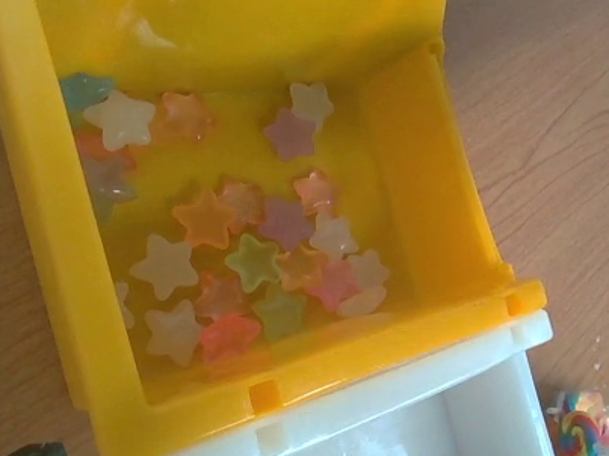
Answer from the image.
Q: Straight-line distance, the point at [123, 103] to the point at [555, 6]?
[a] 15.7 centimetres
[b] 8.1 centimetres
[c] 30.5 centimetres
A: [c] 30.5 centimetres
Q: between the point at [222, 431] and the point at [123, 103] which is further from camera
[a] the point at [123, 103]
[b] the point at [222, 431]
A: [a] the point at [123, 103]
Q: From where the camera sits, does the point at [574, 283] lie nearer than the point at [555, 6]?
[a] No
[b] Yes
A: [b] Yes
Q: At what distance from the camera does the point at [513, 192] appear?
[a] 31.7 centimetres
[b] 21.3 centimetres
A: [a] 31.7 centimetres
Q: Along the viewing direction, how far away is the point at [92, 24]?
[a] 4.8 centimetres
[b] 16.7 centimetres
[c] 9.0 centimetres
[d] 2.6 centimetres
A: [b] 16.7 centimetres
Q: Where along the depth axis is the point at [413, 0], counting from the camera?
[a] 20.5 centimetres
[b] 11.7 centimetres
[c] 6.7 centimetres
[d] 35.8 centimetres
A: [a] 20.5 centimetres
